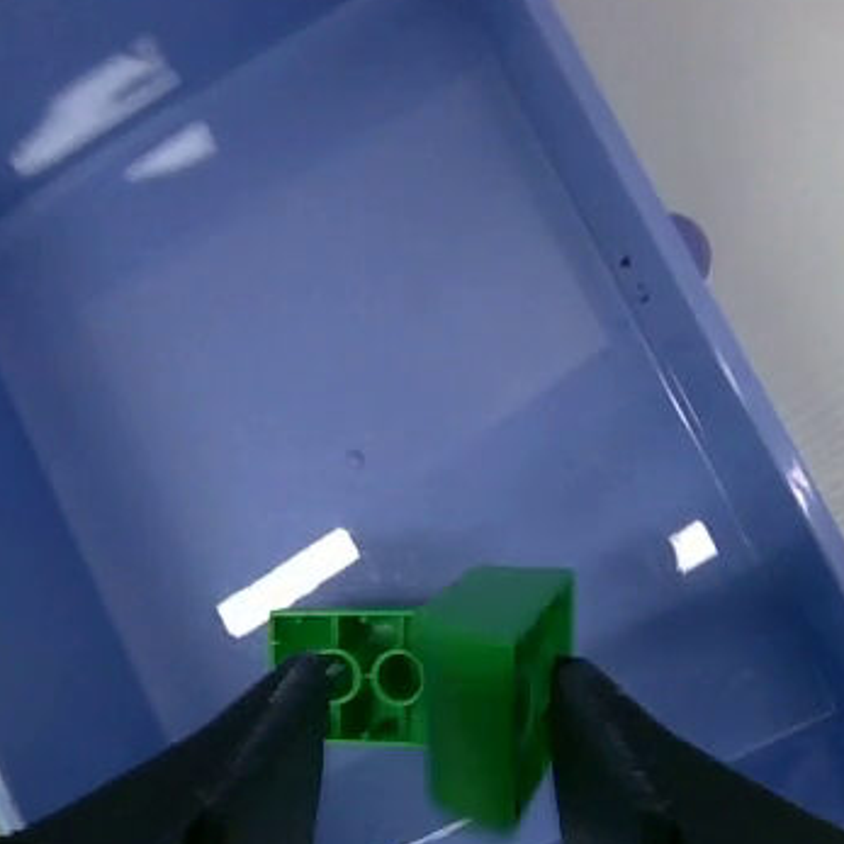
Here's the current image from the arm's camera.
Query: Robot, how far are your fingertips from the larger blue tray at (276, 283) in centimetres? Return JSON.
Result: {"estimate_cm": 14.5}
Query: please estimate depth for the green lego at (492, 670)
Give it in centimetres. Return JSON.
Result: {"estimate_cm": 13.9}
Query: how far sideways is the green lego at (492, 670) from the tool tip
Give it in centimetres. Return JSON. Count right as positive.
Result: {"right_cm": 0.8}
